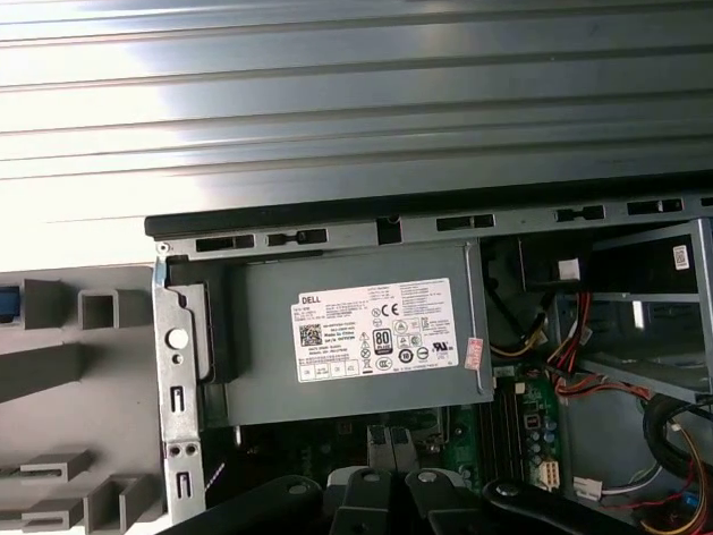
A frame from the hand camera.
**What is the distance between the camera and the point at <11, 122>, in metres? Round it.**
Maybe 0.38m.

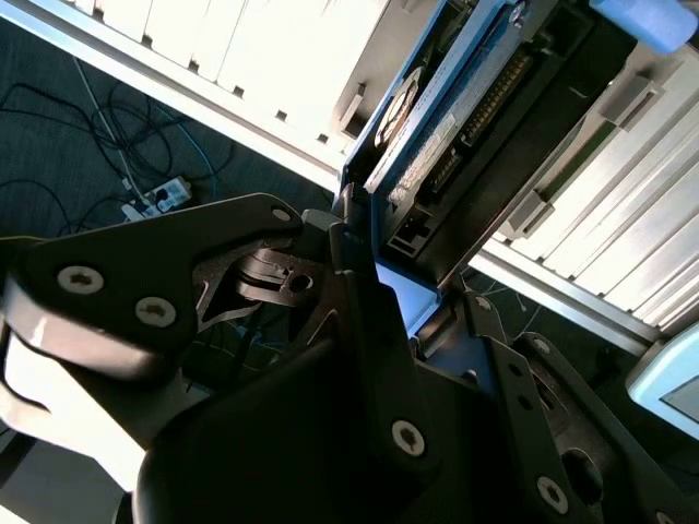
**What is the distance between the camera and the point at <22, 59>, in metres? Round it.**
Maybe 1.12m.

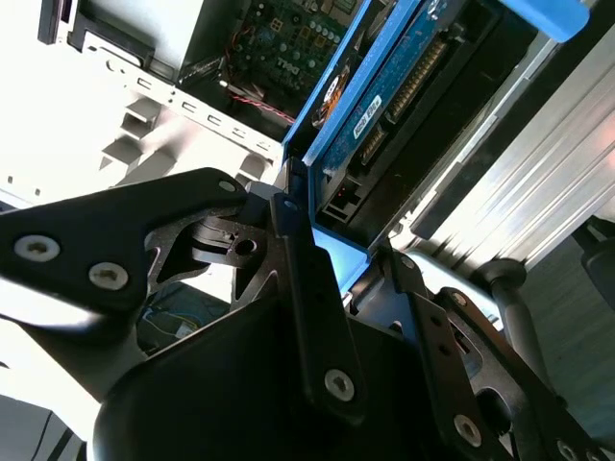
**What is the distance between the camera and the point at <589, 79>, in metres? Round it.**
Maybe 0.43m.

